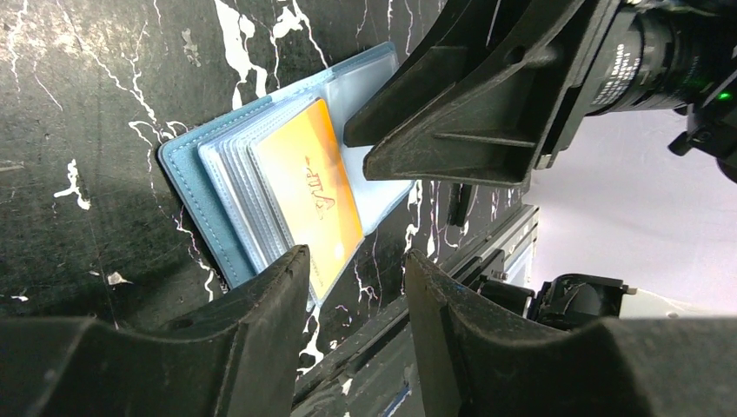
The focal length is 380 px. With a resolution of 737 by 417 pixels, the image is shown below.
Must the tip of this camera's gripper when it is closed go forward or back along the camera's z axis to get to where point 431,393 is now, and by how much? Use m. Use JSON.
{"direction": "back", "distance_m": 0.053}

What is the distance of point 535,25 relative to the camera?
0.488 feet

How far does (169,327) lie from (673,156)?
64.4 cm

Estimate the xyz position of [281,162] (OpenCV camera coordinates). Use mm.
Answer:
(-34, -21, 160)

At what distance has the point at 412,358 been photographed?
34.3 cm

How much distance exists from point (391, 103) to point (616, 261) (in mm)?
570

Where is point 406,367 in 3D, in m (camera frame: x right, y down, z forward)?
(0.040, 0.139, 0.334)

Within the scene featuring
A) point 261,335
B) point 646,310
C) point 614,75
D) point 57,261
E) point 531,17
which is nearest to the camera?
point 261,335

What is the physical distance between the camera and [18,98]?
10.5 cm

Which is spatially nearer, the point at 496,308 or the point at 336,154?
the point at 496,308

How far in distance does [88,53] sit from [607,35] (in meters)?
0.19

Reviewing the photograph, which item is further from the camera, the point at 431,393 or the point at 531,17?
the point at 531,17

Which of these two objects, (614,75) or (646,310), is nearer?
(614,75)

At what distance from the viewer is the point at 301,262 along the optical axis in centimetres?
13.1

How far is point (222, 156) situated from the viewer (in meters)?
0.14

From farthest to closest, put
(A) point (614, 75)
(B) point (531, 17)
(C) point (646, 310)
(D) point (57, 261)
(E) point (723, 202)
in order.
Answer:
(E) point (723, 202) > (C) point (646, 310) > (A) point (614, 75) > (B) point (531, 17) > (D) point (57, 261)

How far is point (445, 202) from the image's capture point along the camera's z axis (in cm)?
34.8

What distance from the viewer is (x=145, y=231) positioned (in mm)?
137

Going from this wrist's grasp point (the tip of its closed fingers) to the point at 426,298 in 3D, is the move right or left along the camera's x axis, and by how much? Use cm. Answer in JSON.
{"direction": "right", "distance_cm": 2.0}

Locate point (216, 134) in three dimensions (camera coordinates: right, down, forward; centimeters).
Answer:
(-5.7, -3.0, 14.7)

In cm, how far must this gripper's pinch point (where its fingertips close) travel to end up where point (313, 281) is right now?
4.3

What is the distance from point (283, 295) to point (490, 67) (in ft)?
0.42

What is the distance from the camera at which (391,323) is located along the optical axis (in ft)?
0.99

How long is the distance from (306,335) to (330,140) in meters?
0.11

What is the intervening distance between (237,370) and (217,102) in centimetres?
12.0

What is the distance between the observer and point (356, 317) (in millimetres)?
257

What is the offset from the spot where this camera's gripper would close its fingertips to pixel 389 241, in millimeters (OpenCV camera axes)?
(23, 4, 128)
